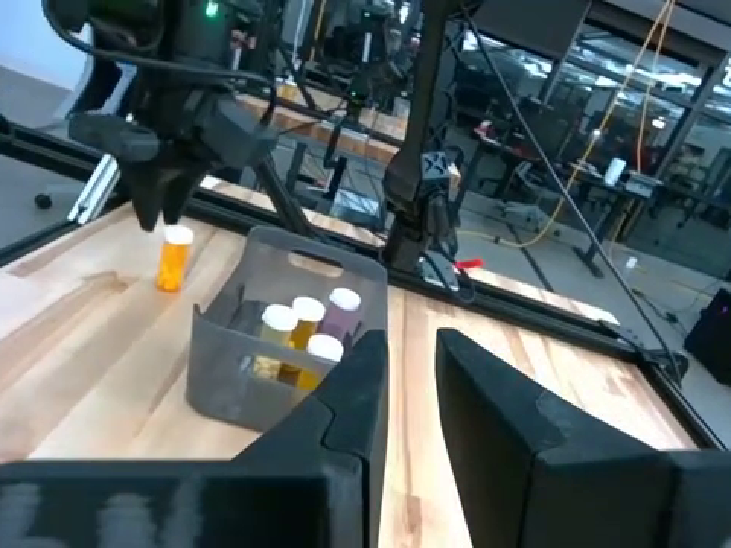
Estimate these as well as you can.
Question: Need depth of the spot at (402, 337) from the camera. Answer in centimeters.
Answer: It's roughly 55.6 centimeters from the lens.

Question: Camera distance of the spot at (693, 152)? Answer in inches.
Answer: Roughly 171.2 inches from the viewpoint.

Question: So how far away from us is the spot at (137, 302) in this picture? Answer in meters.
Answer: The depth is 0.455 meters.

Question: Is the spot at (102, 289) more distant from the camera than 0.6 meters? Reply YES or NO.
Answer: NO

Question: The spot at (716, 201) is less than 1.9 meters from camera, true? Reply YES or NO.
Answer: NO

